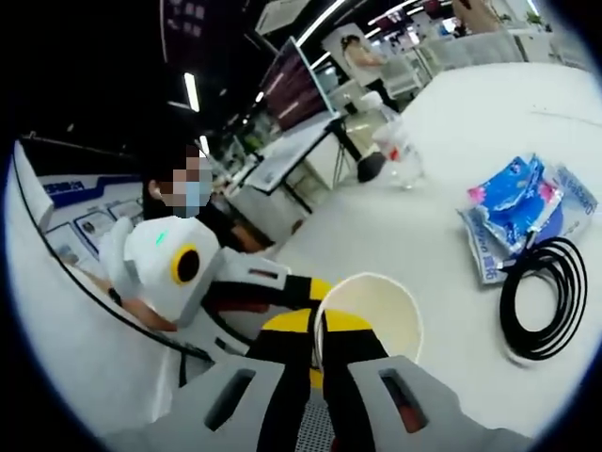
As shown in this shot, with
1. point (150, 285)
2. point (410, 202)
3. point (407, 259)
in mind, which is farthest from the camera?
point (410, 202)

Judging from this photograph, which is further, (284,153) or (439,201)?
(284,153)

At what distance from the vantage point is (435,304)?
0.559 feet

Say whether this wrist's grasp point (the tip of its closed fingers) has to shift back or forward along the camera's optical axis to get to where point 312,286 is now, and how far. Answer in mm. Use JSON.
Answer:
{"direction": "forward", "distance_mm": 28}

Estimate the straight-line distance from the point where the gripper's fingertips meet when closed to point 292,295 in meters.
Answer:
0.033

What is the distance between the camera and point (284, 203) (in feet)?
5.881

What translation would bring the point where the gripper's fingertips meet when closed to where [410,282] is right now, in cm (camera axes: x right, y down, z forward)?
(11.1, 1.8, 8.4)

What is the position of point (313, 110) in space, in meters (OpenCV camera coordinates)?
(0.012, -0.291, 0.468)

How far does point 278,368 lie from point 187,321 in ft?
0.320

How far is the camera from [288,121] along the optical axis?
0.623m

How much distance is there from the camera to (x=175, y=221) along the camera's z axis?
104 millimetres

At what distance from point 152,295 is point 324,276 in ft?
0.878

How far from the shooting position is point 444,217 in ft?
0.768

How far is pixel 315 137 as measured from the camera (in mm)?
421

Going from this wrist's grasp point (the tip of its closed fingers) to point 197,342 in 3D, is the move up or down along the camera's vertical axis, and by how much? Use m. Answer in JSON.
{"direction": "down", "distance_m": 0.032}

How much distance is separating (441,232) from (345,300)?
7.57 inches

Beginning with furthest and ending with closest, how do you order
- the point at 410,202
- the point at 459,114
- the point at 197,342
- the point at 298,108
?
the point at 298,108
the point at 459,114
the point at 410,202
the point at 197,342

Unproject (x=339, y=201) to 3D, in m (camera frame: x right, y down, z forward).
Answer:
(0.068, -0.044, 0.453)

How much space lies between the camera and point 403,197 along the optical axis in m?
0.319

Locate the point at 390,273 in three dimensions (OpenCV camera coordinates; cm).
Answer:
(10.7, 6.8, 24.0)

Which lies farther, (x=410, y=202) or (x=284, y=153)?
(x=284, y=153)

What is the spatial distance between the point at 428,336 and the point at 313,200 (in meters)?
2.052

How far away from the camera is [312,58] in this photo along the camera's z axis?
3.641 metres

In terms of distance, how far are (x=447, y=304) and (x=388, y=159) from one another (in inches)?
9.33

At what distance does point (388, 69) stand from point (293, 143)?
2.363 meters

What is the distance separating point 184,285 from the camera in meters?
0.102
